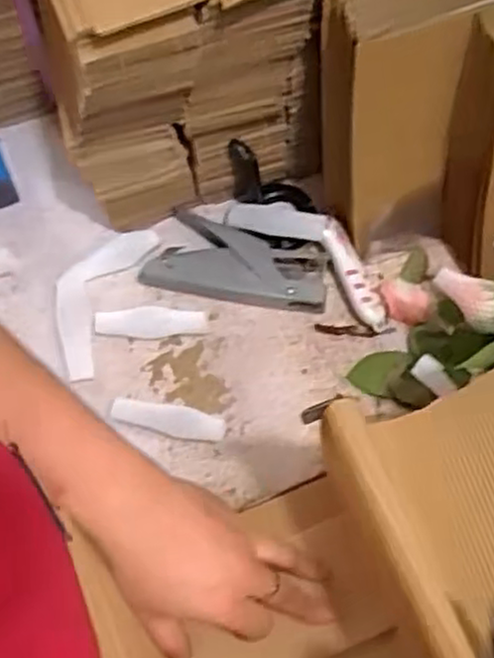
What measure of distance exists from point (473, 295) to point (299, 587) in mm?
229

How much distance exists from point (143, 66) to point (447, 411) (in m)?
0.294

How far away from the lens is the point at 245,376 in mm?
590

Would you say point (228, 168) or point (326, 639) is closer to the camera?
point (326, 639)

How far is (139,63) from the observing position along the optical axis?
19.11 inches

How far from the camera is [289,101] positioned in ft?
1.912

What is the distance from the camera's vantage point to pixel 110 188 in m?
0.604

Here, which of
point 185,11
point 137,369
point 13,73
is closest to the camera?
point 185,11

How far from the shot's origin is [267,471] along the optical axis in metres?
0.563

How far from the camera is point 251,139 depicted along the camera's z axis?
609 millimetres

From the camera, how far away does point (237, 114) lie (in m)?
0.579

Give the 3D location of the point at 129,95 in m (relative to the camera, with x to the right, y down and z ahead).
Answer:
(-0.077, -0.156, 0.512)

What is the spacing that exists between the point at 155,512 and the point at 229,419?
20.2 cm

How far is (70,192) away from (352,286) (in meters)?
0.274

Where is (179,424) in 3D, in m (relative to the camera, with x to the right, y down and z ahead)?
(-0.052, 0.076, 0.569)

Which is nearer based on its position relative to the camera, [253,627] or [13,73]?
[253,627]

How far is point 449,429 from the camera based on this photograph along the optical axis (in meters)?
0.436

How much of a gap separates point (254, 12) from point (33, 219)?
0.934 ft

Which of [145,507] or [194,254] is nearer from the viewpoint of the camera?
[145,507]

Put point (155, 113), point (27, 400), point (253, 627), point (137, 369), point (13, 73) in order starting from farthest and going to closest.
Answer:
point (13, 73) → point (137, 369) → point (155, 113) → point (253, 627) → point (27, 400)

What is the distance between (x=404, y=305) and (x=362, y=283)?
1.60 inches

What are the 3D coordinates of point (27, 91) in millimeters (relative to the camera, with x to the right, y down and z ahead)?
(-191, -207, 678)

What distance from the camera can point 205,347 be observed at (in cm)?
60.5
